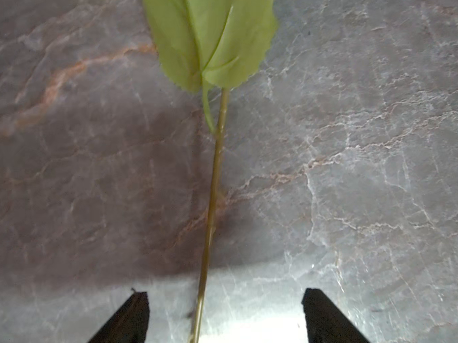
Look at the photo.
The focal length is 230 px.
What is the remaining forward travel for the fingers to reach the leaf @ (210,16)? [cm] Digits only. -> 6.8
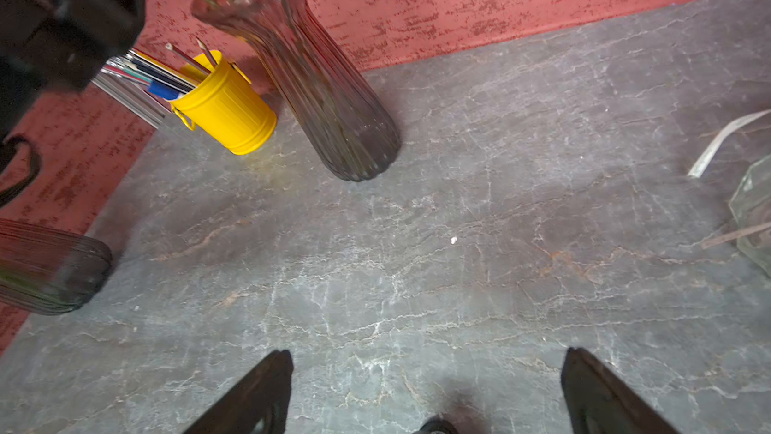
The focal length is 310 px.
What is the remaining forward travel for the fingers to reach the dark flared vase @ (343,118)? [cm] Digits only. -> 25.3
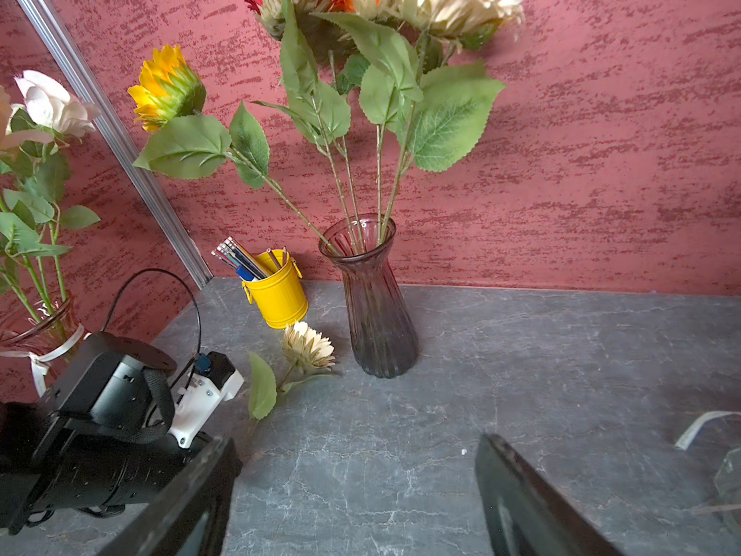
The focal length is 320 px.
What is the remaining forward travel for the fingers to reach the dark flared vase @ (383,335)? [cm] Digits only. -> 29.1
